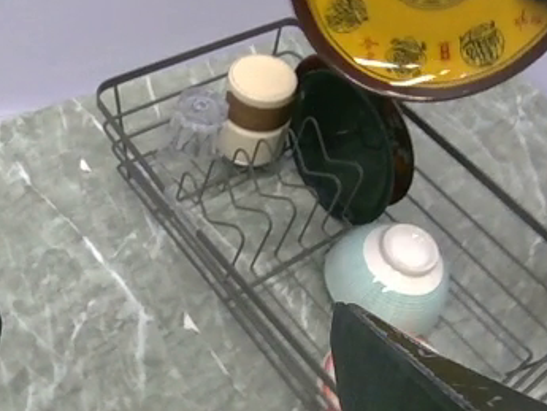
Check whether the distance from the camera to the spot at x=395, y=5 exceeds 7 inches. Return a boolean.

true

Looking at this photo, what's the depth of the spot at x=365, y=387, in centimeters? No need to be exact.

12 centimeters from the camera.

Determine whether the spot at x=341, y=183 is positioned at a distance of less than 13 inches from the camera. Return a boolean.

false

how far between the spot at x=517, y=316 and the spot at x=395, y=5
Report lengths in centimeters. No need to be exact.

Approximately 38 centimeters.

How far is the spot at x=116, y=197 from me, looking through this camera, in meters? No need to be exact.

Looks like 0.59 meters.

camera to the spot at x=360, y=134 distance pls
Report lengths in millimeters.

560 millimeters from the camera.

